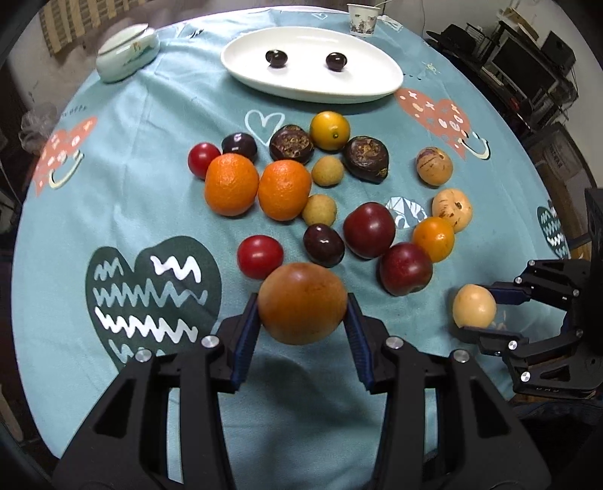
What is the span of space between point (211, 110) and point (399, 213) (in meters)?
0.220

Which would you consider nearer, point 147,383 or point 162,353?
point 147,383

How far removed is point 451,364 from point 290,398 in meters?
0.114

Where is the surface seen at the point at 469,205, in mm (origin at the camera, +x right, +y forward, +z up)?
(161, 178, 32)

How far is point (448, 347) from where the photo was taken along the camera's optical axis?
0.501 feet

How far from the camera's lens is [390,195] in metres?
0.201

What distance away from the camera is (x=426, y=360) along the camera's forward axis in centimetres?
6.9

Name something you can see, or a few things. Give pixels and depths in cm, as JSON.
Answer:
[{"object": "cloth", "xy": [124, 196], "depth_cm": 17.0}, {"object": "brown-orange fruit", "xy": [302, 303], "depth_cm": 9.4}, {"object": "white plate", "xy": [302, 89], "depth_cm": 19.2}]

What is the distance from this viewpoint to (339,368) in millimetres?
143

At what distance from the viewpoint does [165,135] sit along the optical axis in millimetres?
201

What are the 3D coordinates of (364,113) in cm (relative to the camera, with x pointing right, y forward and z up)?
(7.3, 23.6, 14.6)

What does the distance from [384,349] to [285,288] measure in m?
0.048

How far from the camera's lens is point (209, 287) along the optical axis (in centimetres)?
15.4

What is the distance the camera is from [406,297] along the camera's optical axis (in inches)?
6.55

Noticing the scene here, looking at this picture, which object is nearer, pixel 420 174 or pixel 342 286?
pixel 342 286

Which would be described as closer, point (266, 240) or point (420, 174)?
point (266, 240)

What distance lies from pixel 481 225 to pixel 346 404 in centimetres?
22.8

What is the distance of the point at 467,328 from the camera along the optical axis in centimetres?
12.7
